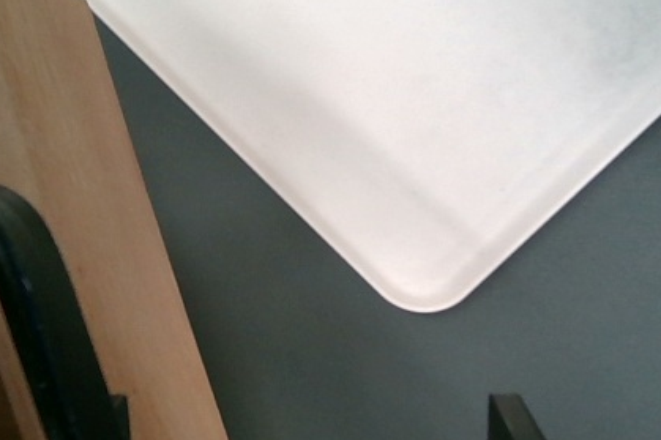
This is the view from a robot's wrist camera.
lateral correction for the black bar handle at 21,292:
left
